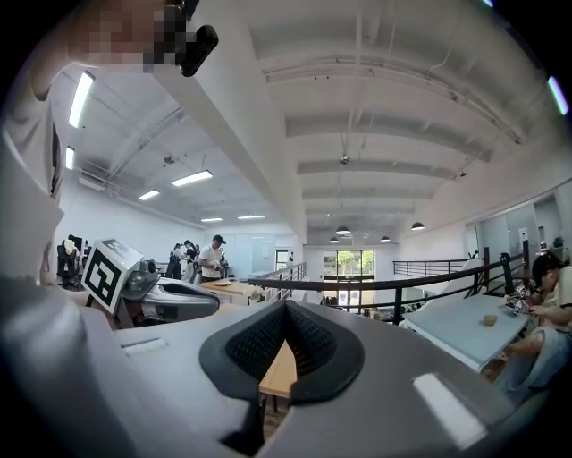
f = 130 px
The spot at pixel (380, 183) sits 403 centimeters from the camera.
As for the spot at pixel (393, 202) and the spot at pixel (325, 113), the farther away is the spot at pixel (393, 202).
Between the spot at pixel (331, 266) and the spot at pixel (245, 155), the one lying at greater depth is the spot at pixel (331, 266).
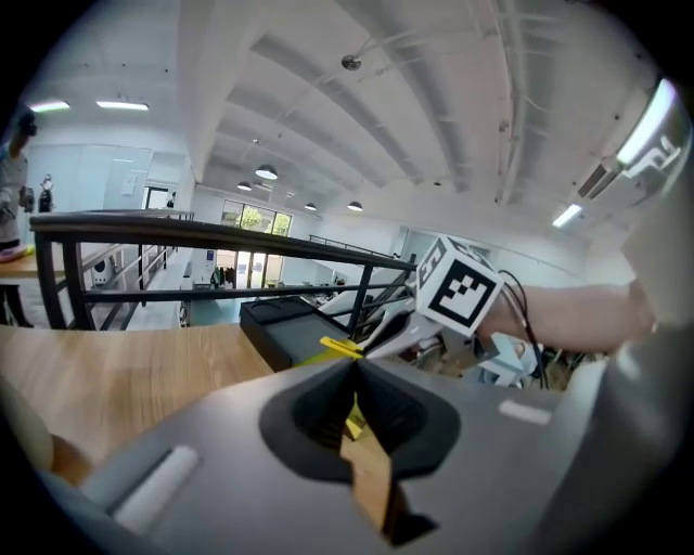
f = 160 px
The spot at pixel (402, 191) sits 534 centimeters from the camera.
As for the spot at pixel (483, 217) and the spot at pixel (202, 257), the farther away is the spot at pixel (202, 257).
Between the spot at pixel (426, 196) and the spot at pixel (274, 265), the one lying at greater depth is the spot at pixel (274, 265).
